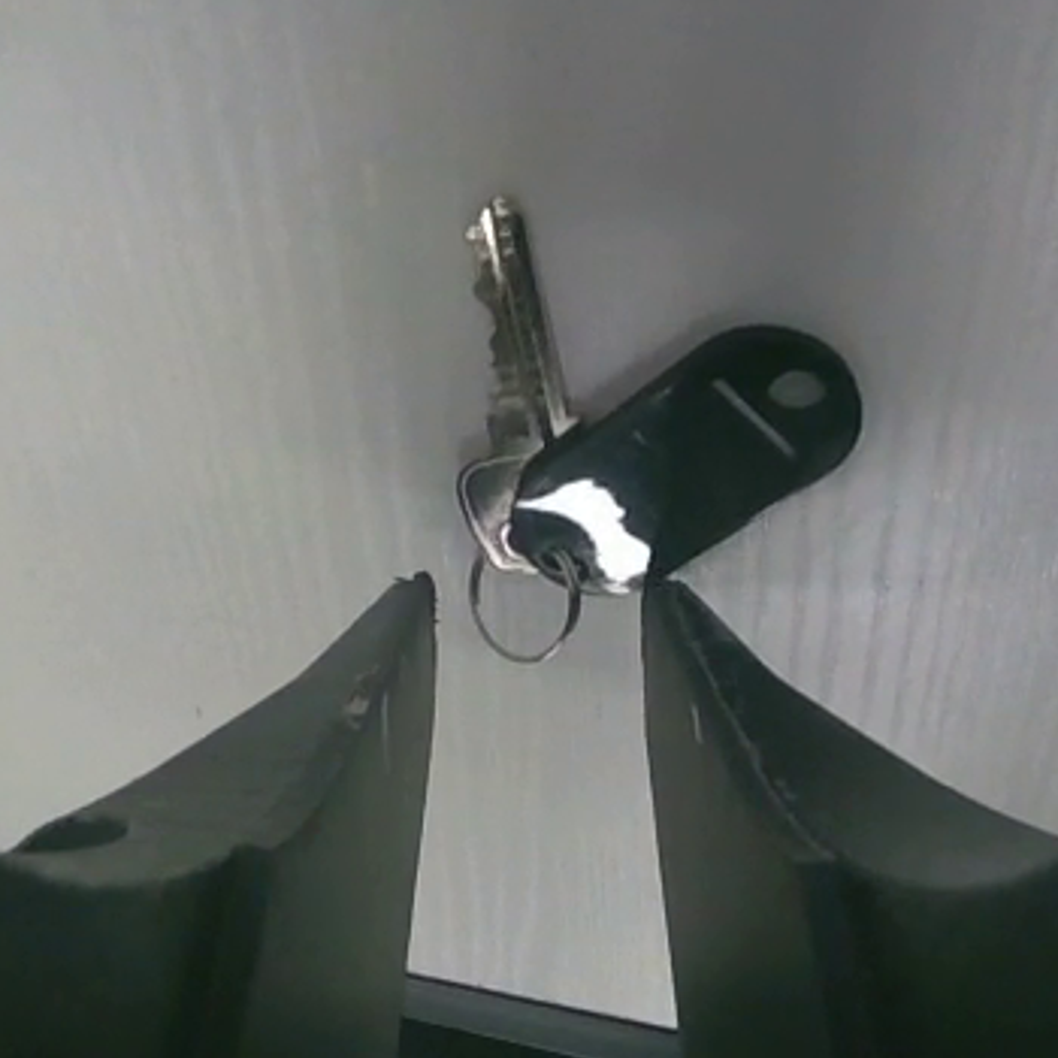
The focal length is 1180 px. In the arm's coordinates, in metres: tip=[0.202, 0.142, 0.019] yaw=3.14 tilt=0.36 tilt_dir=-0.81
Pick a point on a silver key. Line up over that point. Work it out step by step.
Silver key: at (527, 379)
Going straight down, the gripper lands at: (546, 578)
Error right in the picture ≈ -0.004 m
Error up in the picture ≈ 0.027 m
Picture right, in the arm's axes = (cos(yaw), sin(yaw)) = (cos(3.14), sin(3.14)) = (-1.000, 0.002)
Picture up, in the arm's axes = (-sin(yaw), cos(yaw)) = (-0.002, -1.000)
Move = error right · picture right + error up · picture up = -0.004 · (-1.000, 0.002) + 0.027 · (-0.002, -1.000) = (0.004, -0.027) m
Goal = tip + move = (0.202, 0.142) + (0.004, -0.027) = (0.206, 0.115) m
Distance to move = √(0.004² + (-0.027)²) = 0.027 m
Lined up before moving (within 0.02 m)? 0.027 ≥ 0.02, so no
